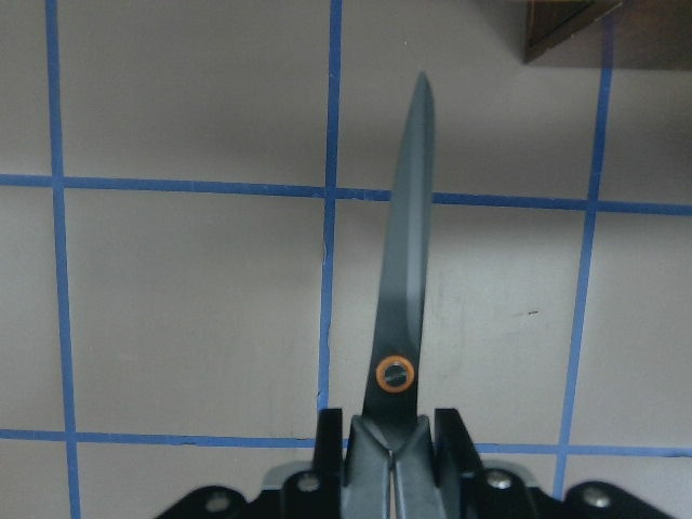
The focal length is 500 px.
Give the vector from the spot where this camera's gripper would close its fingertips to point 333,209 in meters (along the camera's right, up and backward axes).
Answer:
(-0.027, 0.103, -0.290)

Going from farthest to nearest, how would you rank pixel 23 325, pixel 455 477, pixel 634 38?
1. pixel 23 325
2. pixel 634 38
3. pixel 455 477

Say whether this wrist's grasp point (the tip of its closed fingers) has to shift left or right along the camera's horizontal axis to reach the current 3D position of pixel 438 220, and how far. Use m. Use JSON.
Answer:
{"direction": "right", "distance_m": 0.068}

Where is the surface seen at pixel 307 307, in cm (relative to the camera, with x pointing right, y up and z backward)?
(-4.0, -4.5, -46.5)

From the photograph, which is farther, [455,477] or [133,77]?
[133,77]

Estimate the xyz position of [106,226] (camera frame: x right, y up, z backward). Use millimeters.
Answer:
(-219, 29, -448)

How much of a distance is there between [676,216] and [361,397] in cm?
33.8

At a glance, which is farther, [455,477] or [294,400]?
[294,400]

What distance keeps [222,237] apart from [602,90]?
36.3 centimetres

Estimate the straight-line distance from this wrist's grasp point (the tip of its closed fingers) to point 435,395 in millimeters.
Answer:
337

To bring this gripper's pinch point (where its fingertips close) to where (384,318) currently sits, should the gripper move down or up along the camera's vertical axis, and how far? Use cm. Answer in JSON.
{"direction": "up", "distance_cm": 4.0}

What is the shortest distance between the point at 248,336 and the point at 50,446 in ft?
0.730

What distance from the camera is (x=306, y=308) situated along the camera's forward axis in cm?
46.5

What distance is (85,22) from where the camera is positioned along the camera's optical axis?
16.55 inches

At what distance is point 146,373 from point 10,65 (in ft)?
0.966

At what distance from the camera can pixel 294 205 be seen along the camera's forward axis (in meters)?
0.450

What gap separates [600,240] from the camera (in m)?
0.462

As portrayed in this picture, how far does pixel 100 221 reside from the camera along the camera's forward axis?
1.468 ft

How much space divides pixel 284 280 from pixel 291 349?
0.067 m

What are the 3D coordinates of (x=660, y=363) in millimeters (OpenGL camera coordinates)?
(300, -102, -483)

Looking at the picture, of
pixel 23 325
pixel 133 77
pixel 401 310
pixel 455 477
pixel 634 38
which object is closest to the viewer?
pixel 455 477

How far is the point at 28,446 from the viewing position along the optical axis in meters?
0.481

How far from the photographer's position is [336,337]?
47.0 centimetres

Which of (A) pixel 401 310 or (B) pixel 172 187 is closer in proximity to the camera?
(A) pixel 401 310

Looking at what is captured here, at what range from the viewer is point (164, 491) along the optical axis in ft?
1.611

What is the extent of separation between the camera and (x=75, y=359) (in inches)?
18.41

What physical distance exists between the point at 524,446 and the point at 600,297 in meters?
0.163
